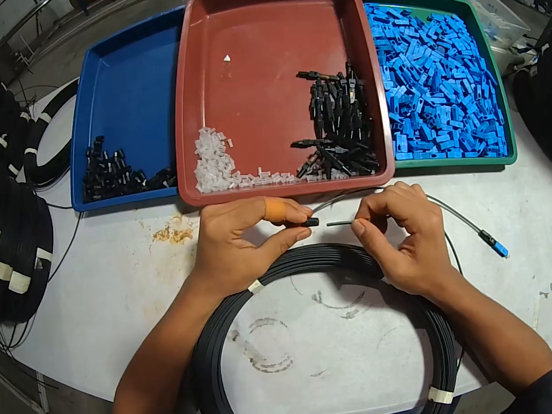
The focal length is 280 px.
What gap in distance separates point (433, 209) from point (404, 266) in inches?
2.26

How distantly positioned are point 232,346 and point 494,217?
39.1 cm

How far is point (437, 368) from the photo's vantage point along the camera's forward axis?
8.80 inches

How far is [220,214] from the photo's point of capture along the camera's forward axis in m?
0.230

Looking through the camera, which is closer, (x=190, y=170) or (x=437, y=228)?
(x=437, y=228)

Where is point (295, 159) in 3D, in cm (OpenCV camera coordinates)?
(2.5, -6.4, 36.3)

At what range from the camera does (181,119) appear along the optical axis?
327 mm

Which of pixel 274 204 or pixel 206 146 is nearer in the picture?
pixel 274 204

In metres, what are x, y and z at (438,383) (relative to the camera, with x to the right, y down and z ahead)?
(0.170, 0.191, 0.211)

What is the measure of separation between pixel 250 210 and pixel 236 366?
18.9 centimetres

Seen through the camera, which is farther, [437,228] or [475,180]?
[475,180]

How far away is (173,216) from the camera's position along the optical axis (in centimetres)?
36.3

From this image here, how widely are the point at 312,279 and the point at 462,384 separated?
236 millimetres

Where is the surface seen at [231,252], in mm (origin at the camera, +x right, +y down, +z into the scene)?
(-39, 40, 236)

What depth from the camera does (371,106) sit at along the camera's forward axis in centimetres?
32.4

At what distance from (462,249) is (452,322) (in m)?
0.109

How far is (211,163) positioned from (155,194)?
0.292ft

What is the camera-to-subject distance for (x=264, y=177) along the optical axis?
1.191 ft

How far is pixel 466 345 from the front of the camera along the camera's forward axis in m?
0.228

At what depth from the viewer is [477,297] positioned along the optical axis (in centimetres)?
21.7

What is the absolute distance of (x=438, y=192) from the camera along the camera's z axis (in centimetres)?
32.5
